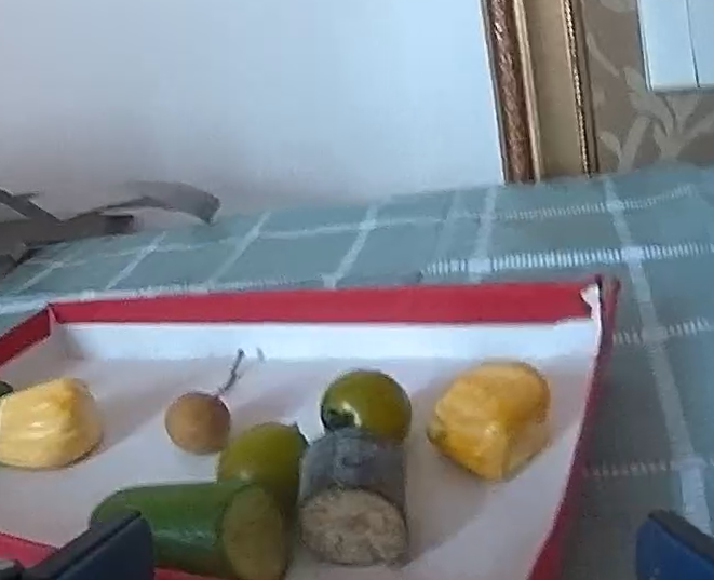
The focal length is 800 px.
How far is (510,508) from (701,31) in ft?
1.73

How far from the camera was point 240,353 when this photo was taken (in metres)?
0.39

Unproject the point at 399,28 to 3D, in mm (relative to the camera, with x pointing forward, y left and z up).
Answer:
(761, -40, 256)

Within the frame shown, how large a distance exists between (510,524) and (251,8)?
65.9 centimetres

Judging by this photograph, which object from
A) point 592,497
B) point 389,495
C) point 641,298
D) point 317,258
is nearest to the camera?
point 389,495

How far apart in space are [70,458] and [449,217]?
336 mm

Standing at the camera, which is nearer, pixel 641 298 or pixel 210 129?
pixel 641 298

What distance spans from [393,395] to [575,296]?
0.10m

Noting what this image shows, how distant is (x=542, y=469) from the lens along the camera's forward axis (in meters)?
0.27

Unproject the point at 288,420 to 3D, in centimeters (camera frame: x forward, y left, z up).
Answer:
(33.9, 2.9, -5.5)

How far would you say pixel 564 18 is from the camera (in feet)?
2.08

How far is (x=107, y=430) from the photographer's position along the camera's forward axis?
0.36m

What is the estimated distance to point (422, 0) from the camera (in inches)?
29.36

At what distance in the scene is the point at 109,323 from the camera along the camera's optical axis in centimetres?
44.0

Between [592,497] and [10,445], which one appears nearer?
[592,497]

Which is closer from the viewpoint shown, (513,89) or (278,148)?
(513,89)

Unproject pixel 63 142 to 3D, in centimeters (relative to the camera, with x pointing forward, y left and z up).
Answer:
(86.7, 33.5, 17.0)

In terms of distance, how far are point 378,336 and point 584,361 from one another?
97mm

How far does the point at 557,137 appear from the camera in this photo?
672 millimetres

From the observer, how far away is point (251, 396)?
0.36 metres

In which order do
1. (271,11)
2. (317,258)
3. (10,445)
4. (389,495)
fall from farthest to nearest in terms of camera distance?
(271,11)
(317,258)
(10,445)
(389,495)

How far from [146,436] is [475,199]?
13.91 inches

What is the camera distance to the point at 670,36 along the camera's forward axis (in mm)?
626
